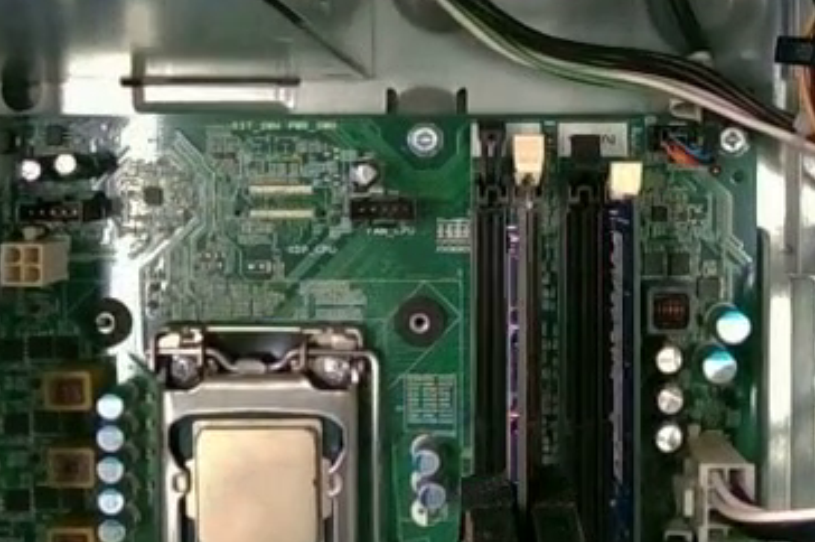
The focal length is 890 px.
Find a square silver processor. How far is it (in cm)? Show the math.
Pixel: (254, 500)
Endpoints: (191, 489), (323, 489)
Span in pixels = 323 - 191 = 132 px
True span ≈ 3.1 cm
Distance = focal length × true span / span in pixels = 890 × 3.1 / 132 = 20.9 cm
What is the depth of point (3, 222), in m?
0.21
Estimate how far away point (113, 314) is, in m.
0.21
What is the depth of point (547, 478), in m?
0.15
